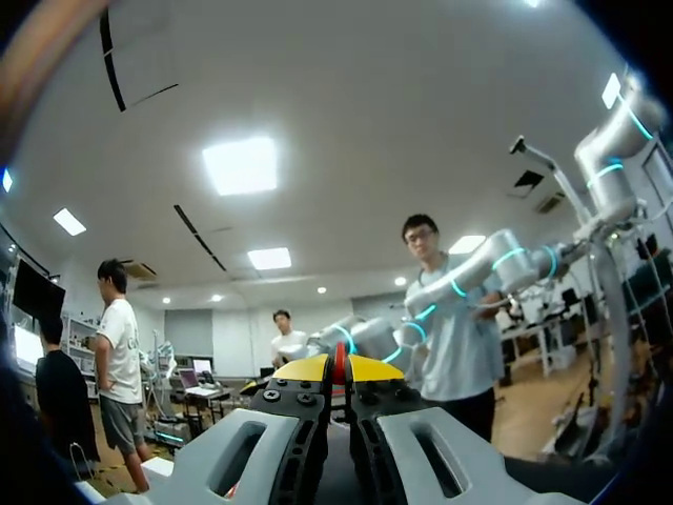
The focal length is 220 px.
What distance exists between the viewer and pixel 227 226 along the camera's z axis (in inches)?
94.82

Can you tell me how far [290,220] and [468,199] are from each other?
234.7 centimetres

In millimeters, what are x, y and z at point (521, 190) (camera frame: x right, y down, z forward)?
(2722, -1047, 2447)

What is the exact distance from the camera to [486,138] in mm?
1645

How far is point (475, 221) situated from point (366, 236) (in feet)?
6.107

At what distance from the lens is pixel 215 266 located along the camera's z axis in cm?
318.9

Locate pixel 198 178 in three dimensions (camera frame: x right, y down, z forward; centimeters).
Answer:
(-132.7, -75.6, 165.5)

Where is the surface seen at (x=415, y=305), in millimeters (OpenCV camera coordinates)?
(288, 178, 821)

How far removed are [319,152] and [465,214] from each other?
2359 mm

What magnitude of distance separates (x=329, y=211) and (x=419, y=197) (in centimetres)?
109.2

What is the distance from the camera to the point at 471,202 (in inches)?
105.16

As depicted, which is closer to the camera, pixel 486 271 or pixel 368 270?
pixel 486 271

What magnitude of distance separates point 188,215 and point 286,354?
7.744ft

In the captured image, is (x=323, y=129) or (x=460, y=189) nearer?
(x=323, y=129)

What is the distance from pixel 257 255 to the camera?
10.183 feet

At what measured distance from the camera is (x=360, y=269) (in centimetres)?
419.7

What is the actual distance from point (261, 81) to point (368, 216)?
200.2 centimetres

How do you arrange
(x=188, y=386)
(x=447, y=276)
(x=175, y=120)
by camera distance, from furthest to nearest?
(x=188, y=386), (x=175, y=120), (x=447, y=276)

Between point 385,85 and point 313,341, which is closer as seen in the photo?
point 313,341

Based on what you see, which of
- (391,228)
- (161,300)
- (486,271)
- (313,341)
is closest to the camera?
(313,341)

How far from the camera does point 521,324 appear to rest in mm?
2685

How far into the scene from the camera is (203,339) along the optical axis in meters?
4.498

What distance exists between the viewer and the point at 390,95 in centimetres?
130.0
